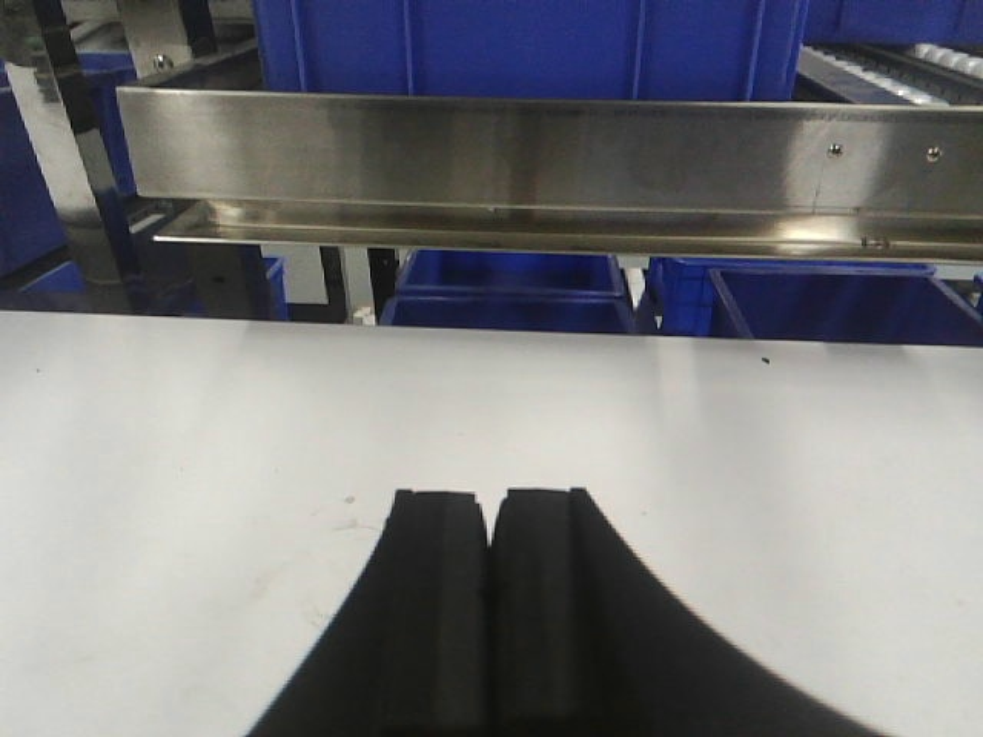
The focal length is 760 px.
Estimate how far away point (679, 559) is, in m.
0.398
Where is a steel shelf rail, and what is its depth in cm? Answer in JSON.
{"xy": [536, 152], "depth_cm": 47.0}
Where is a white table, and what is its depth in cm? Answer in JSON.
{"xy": [185, 446], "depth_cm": 46.5}
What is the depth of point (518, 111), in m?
0.458
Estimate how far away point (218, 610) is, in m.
0.373
